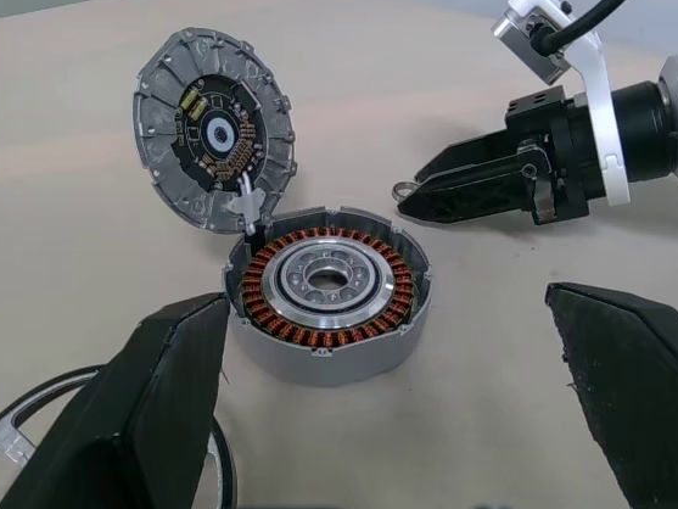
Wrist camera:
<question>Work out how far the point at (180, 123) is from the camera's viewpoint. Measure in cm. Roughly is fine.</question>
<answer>around 20 centimeters</answer>
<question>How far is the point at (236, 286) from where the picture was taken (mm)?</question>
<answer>around 212 millimeters</answer>
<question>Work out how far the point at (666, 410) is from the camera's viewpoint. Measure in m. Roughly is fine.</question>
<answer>around 0.07 meters</answer>
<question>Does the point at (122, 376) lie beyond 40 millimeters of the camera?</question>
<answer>yes</answer>
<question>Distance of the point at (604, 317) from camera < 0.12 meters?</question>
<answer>yes</answer>
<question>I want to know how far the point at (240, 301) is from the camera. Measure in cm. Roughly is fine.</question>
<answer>around 21 centimeters</answer>
